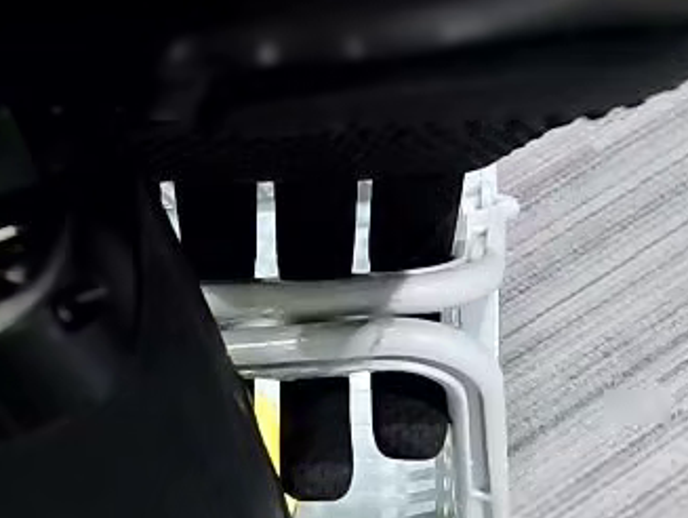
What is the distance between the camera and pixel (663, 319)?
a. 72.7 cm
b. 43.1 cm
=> a.
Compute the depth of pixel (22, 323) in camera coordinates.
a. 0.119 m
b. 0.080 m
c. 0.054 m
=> c.
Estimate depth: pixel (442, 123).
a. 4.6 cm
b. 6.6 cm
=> b.
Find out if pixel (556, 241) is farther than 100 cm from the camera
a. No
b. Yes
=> a.
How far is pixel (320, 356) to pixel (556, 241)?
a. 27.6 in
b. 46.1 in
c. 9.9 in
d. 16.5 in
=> a.
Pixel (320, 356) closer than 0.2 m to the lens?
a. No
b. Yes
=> b.
